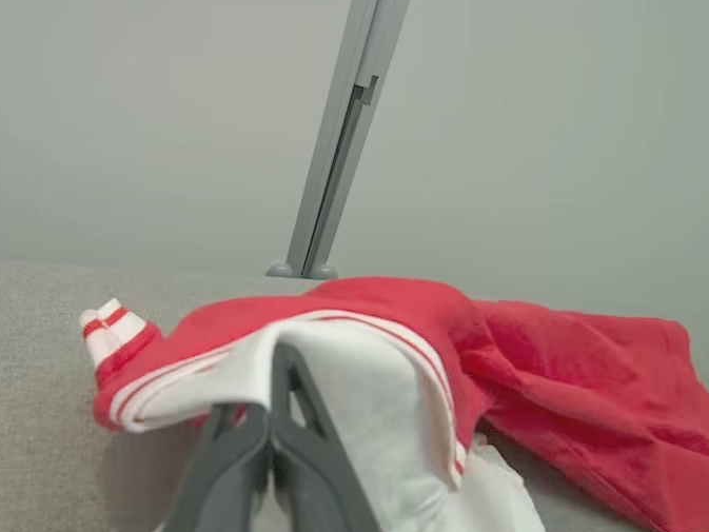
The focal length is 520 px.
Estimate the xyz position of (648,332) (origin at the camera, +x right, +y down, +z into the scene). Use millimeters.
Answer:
(203, 47, 393)

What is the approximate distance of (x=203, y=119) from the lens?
0.590 meters

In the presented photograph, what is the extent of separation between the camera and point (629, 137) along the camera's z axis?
824 mm

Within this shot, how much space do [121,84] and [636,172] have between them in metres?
0.747

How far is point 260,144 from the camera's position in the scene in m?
0.630

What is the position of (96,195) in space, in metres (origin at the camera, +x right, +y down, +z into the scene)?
(-0.303, -0.083, 0.583)

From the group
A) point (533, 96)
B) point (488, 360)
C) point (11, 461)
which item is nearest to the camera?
point (11, 461)

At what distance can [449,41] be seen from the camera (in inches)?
26.28

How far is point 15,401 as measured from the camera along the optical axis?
0.714 feet

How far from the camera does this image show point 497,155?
770mm

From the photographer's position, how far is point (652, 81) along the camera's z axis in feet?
2.593

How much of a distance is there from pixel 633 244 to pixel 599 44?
0.352 metres

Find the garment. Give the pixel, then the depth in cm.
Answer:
[585,396], 26.7 cm

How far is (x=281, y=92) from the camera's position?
61.0 centimetres

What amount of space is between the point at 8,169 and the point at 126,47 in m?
0.187

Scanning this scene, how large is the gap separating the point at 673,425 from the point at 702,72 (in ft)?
2.249

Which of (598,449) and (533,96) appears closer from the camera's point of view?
(598,449)

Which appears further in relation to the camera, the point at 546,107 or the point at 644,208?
the point at 644,208
